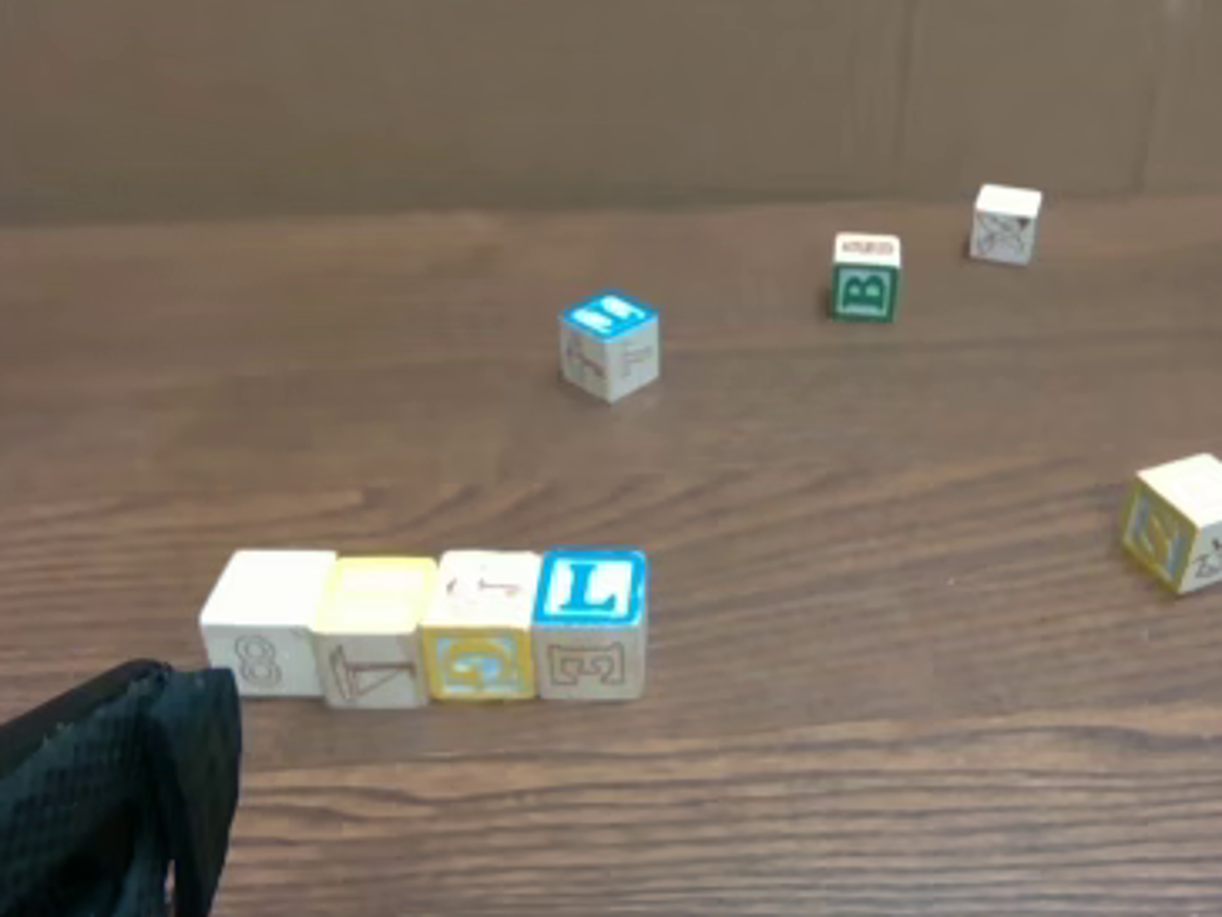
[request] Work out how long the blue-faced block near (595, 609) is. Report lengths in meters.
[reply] Looks like 0.042 meters.
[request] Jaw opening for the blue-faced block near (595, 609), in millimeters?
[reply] I'd estimate 30 millimeters.
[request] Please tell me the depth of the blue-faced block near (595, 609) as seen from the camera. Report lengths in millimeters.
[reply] Approximately 297 millimeters.
